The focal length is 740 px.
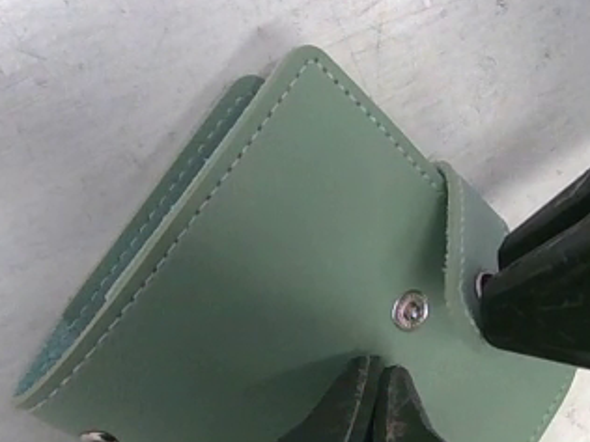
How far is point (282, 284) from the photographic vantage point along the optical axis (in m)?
0.137

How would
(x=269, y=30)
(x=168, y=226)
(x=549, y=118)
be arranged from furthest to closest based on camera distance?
(x=549, y=118) → (x=269, y=30) → (x=168, y=226)

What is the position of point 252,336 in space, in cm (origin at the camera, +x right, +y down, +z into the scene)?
(-0.8, 2.1, 13.6)

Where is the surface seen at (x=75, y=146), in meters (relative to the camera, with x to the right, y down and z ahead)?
(-0.038, -0.013, 0.137)

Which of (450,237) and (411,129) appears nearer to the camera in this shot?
(450,237)

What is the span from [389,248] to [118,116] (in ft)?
0.182

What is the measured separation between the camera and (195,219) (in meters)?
0.130

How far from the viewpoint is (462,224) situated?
0.465 feet

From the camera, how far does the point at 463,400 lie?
155 mm

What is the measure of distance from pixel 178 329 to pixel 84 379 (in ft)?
0.056

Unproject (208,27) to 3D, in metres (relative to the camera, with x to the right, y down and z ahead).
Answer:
(-0.016, -0.036, 0.144)

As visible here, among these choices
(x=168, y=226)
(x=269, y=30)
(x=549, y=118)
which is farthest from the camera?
(x=549, y=118)

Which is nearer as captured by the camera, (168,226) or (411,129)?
(168,226)

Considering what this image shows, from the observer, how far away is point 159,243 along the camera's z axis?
0.128 metres

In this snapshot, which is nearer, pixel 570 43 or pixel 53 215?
pixel 53 215

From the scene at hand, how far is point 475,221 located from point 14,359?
0.295ft

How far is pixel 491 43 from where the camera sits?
17.0cm

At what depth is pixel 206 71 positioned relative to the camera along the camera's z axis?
5.70 inches

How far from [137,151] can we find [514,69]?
90 mm

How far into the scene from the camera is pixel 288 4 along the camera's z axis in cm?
15.0

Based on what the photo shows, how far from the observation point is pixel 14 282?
0.440ft

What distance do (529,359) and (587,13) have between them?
89mm
